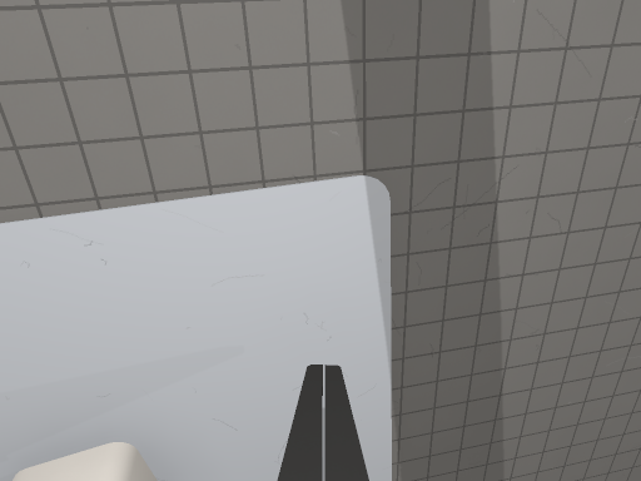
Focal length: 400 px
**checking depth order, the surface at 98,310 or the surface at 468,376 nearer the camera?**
It's the surface at 98,310.

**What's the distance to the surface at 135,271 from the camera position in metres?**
I'd estimate 0.167 m.

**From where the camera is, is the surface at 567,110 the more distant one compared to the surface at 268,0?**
yes

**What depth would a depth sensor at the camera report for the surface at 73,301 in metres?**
Estimated at 0.167 m.

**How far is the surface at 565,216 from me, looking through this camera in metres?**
Maybe 0.197 m.

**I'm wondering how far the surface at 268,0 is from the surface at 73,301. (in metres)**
Close to 0.140 m.

